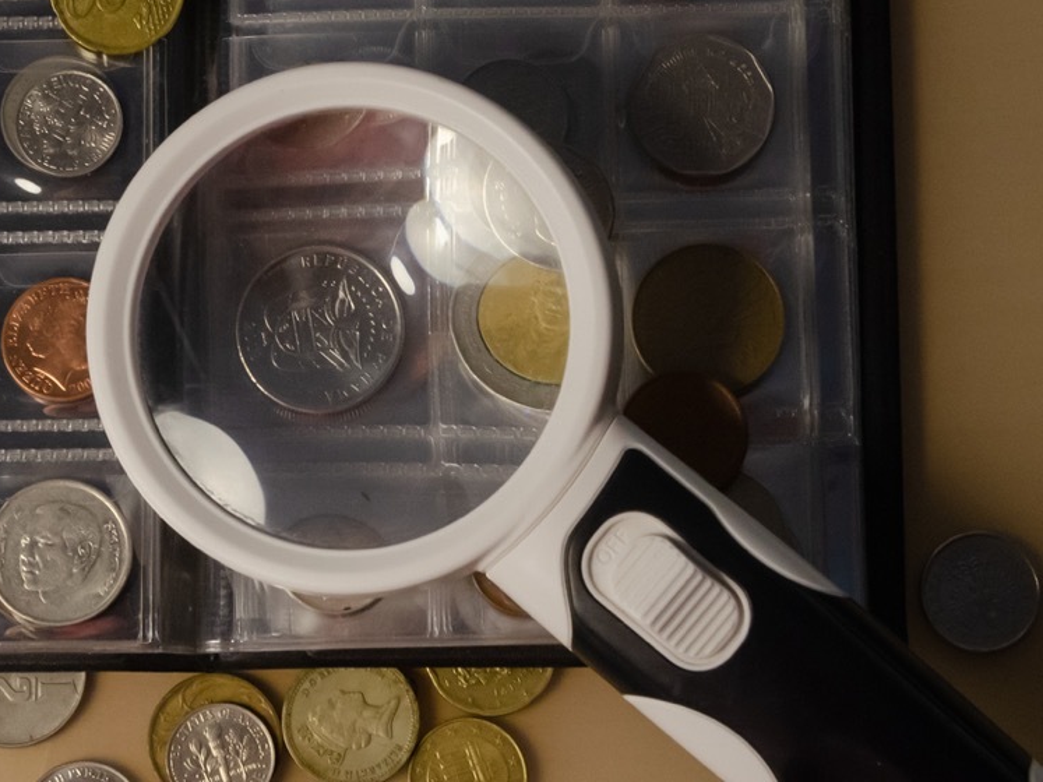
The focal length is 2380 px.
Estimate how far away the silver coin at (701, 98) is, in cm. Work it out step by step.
Endpoints: (627, 107), (775, 107)
Real span ≈ 2.4 cm
Span in the image = 775 - 627 = 148 px
Depth = focal length · real span / span in the image = 2380 · 2.4 / 148 = 38.6 cm
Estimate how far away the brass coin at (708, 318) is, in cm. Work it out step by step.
Endpoints: (630, 318), (786, 318)
Real span ≈ 2.5 cm
Span in the image = 786 - 630 = 156 px
Depth = focal length · real span / span in the image = 2380 · 2.5 / 156 = 38.1 cm
